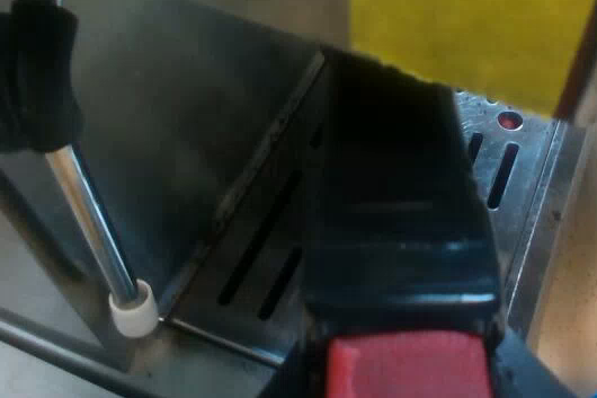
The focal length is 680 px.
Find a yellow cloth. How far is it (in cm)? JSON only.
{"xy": [479, 8], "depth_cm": 6.9}
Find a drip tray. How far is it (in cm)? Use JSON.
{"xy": [241, 301], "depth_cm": 25.0}
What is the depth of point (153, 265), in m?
0.23
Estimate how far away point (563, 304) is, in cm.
31.7
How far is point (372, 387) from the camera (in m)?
0.09
